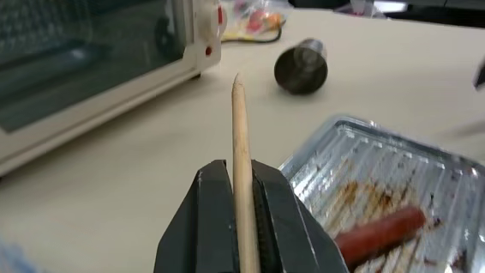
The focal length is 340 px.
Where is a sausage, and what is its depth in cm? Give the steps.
Position in the image: (368, 239)
Edge pixels: (375, 220), (389, 247)
Apparent size = sqrt((389 - 375)^2 + (247 - 220)^2) = 30 px
Real size: about 2.0 cm
Depth = focal length * real size / apparent size = 340 * 2.0 / 30 = 22.7 cm
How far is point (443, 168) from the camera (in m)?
0.295
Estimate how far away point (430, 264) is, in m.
0.217
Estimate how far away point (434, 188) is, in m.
0.275
